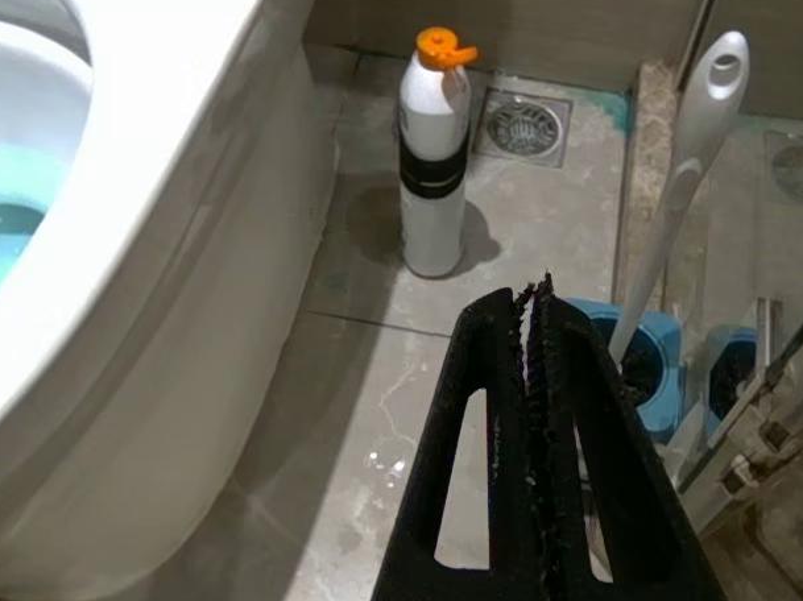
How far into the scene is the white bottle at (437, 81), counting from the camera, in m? 0.657m
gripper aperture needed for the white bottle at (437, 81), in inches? 2.2in
